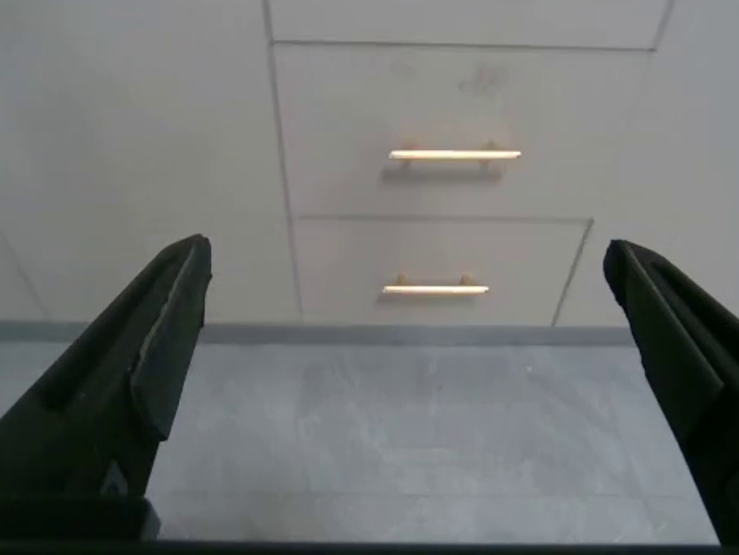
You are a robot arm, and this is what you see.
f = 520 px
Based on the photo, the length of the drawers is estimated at 42.6 centimeters.
